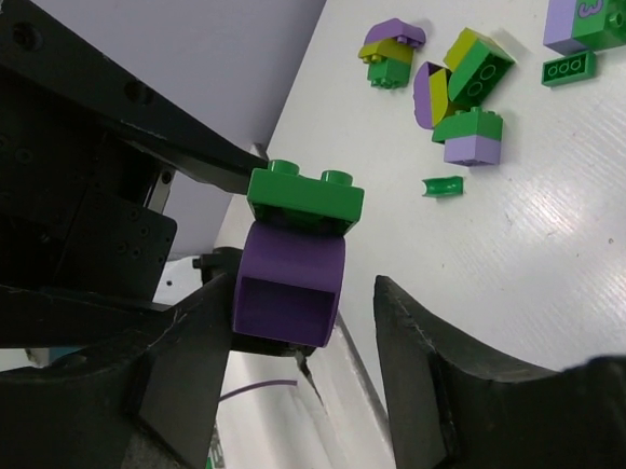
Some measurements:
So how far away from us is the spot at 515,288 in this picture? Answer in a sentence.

Its depth is about 324 mm.

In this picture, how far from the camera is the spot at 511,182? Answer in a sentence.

It's about 332 mm away.

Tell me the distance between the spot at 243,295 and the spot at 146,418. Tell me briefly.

About 59 mm apart.

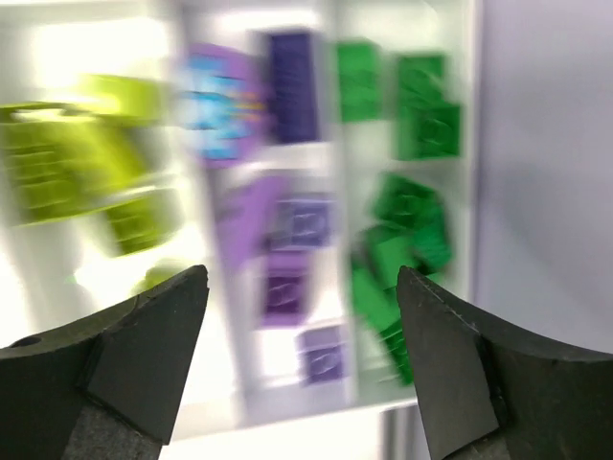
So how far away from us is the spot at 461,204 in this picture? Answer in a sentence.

Its depth is about 255 mm.

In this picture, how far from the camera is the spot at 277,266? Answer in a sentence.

It's about 249 mm away.

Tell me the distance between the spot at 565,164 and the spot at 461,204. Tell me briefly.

About 83 mm apart.

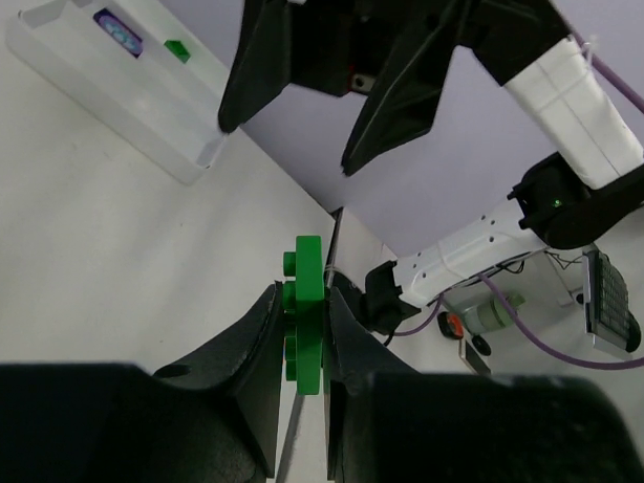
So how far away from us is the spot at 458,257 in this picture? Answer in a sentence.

Its depth is about 524 mm.

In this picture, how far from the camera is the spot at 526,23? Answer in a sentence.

It's about 271 mm away.

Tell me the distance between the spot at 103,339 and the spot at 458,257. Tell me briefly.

About 415 mm apart.

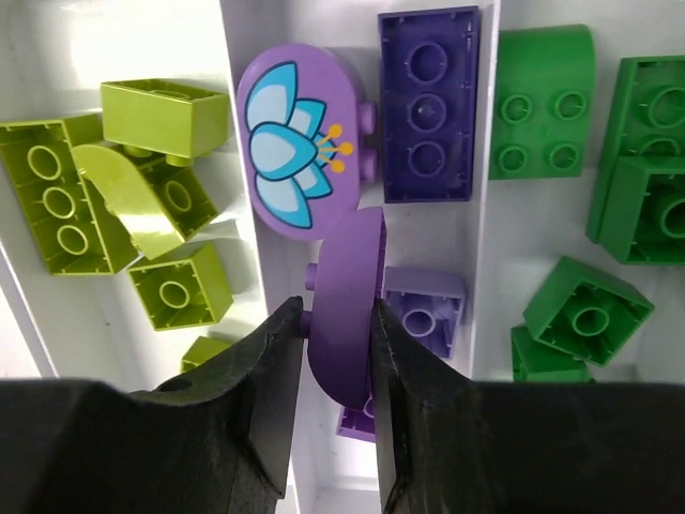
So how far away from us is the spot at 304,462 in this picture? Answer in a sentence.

Its depth is about 224 mm.

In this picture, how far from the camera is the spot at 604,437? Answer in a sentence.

It's about 32 mm away.

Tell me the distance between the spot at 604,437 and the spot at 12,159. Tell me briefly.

About 204 mm apart.

